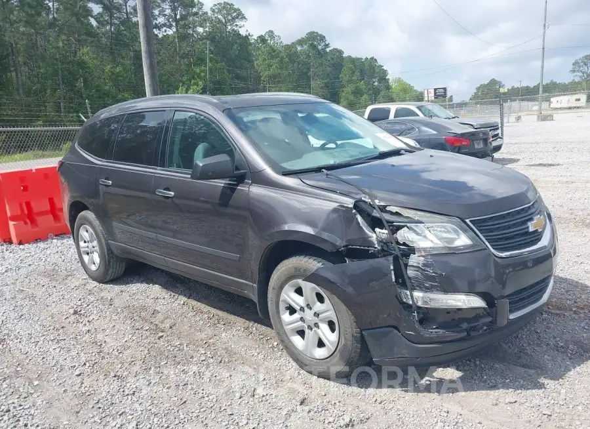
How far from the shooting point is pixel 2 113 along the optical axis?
95.6 ft

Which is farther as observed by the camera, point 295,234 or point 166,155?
point 166,155

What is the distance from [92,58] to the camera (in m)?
44.7

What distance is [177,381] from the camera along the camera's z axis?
351 centimetres

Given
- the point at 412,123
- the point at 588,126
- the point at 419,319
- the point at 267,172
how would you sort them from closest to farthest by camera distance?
the point at 419,319 < the point at 267,172 < the point at 412,123 < the point at 588,126

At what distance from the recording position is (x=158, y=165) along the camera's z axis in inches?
177

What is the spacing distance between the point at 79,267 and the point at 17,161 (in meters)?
13.6

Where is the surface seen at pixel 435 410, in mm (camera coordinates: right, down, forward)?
(824, 1151, 2988)

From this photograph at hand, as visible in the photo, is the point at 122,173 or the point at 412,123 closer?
the point at 122,173

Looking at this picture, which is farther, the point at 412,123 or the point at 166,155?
the point at 412,123

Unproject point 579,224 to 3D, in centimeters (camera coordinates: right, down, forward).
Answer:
(377, 13, 676)

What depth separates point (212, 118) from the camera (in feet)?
13.6

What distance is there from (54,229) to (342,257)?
19.7ft

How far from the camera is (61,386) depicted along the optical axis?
3559 millimetres

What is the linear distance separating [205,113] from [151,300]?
2.02 m

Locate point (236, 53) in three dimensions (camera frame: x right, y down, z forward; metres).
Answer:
(-8.25, -22.62, 71.62)

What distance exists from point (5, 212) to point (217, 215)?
5.17 metres

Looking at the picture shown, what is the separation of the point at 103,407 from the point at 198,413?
0.65m

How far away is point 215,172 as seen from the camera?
11.9ft

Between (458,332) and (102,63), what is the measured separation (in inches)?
1962

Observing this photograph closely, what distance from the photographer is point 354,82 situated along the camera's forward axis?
79.0m

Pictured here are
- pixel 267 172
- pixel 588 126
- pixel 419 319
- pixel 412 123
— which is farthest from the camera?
pixel 588 126

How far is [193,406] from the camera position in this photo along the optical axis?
321 centimetres
